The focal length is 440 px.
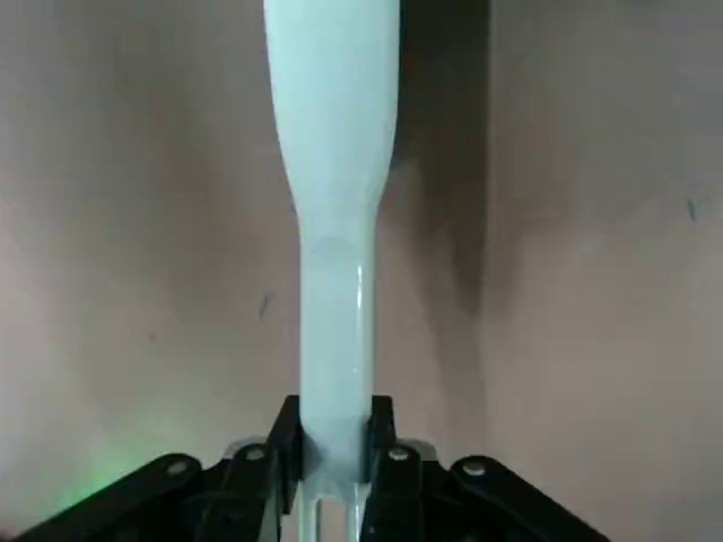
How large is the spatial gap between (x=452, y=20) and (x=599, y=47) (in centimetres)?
5.4

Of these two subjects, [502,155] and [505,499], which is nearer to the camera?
[505,499]

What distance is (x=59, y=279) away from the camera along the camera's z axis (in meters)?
0.259

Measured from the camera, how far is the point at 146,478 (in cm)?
9.9

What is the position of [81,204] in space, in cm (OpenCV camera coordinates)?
(-15.1, -3.9, 23.2)

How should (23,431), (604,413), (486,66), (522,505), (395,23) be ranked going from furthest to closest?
(23,431) → (604,413) → (486,66) → (395,23) → (522,505)

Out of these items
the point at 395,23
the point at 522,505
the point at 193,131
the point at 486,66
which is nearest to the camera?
the point at 522,505

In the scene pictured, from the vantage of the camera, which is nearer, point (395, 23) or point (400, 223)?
point (395, 23)

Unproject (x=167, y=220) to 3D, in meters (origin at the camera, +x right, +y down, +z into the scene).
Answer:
(-0.101, -0.029, 0.226)

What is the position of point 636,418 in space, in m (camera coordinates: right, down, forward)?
(0.142, 0.074, 0.226)

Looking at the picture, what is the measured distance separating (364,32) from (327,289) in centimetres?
7.1

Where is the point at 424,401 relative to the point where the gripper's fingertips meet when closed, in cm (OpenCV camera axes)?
(4.3, 2.0, 9.1)

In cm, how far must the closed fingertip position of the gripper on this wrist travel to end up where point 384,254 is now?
8.5

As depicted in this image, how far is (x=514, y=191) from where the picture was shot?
18.7 centimetres

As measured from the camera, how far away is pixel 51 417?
0.324m

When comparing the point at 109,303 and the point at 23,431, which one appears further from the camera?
the point at 23,431

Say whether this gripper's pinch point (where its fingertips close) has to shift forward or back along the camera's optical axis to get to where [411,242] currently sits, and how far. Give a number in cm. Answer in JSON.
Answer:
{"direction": "forward", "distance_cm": 5.0}

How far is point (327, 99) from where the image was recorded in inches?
4.68

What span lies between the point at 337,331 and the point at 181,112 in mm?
138

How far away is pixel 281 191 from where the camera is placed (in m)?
0.207

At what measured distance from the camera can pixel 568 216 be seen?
0.187 m

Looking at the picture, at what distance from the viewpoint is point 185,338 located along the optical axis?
26.1 centimetres

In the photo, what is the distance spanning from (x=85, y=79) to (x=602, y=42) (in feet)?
0.721

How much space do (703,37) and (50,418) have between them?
43.6 cm

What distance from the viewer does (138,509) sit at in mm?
90

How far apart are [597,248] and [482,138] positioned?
0.070m

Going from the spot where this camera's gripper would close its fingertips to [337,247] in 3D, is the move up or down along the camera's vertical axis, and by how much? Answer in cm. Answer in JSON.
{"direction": "up", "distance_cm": 5.9}
